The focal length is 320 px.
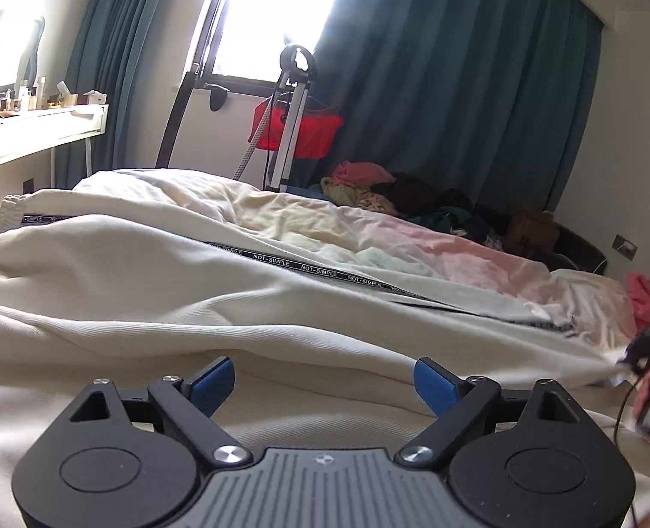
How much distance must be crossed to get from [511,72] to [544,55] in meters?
0.370

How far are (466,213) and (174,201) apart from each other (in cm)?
126.0

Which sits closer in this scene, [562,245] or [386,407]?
[386,407]

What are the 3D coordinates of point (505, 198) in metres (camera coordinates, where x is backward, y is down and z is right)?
(-1.760, -0.426, 1.136)

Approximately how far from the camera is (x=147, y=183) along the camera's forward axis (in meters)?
0.494

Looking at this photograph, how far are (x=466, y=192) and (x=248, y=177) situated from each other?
1211mm

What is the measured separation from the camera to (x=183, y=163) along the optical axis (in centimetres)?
163.1

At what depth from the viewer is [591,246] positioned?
140.0cm

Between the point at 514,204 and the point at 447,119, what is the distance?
2.384ft

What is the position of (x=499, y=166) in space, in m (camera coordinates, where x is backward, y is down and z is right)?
(-1.669, -0.603, 1.050)

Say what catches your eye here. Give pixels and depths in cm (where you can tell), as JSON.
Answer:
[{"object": "wall socket", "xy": [625, 246]}, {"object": "bright window", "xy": [274, 25]}, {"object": "silver upright stand", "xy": [291, 115], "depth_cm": 105.9}, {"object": "white shelf", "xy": [39, 128]}]

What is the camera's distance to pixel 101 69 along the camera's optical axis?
1226 millimetres

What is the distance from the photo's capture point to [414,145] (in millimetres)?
1597

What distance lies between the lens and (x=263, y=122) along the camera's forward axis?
1.110 m

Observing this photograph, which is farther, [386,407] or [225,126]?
[225,126]

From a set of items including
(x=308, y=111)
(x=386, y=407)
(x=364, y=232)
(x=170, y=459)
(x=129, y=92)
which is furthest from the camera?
(x=129, y=92)

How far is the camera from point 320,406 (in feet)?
0.670

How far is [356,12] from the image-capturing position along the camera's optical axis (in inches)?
49.17
